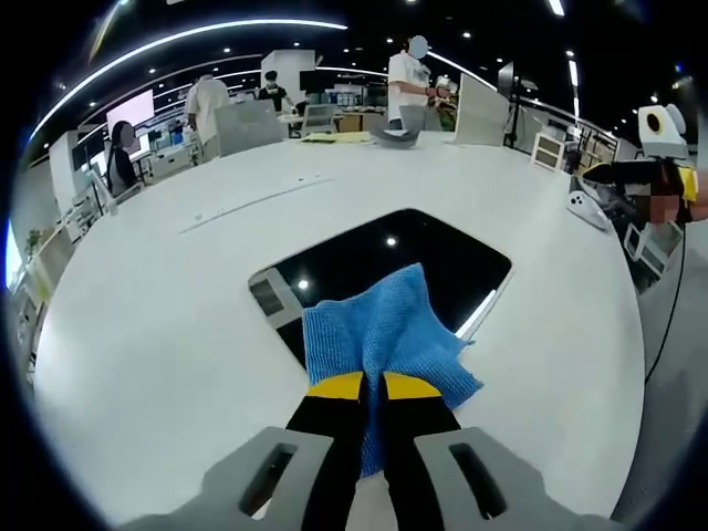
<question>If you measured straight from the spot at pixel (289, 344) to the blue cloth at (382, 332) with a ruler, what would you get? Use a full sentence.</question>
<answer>The distance of the spot at pixel (289, 344) from the blue cloth at (382, 332) is about 6.5 cm.</answer>
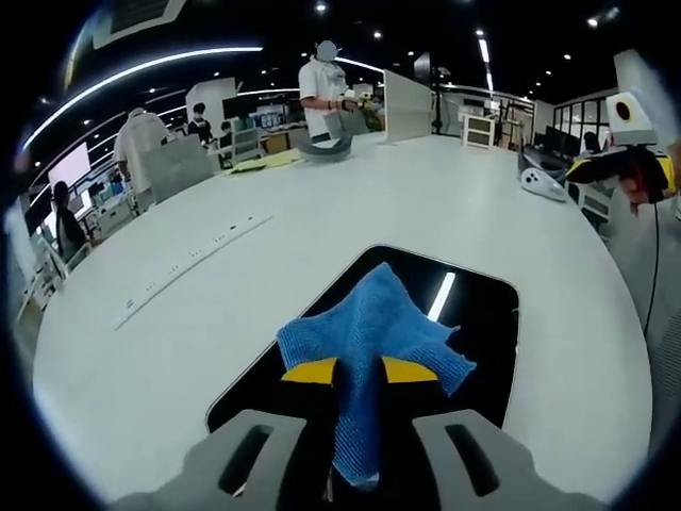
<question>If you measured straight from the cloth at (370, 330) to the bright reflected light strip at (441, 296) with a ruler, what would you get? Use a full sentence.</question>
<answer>The distance of the cloth at (370, 330) from the bright reflected light strip at (441, 296) is about 7.9 cm.</answer>
